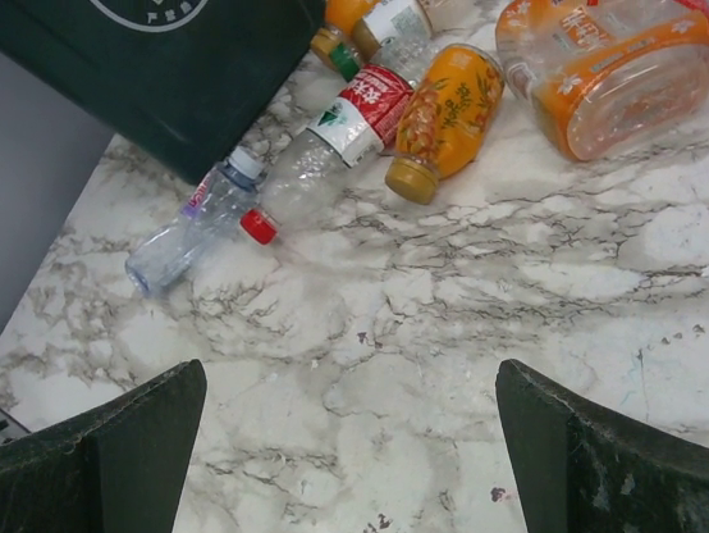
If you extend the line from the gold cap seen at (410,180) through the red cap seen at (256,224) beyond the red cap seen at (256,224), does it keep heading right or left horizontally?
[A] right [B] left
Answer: B
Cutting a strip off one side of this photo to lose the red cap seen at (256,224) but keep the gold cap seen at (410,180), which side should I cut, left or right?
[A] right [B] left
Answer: B
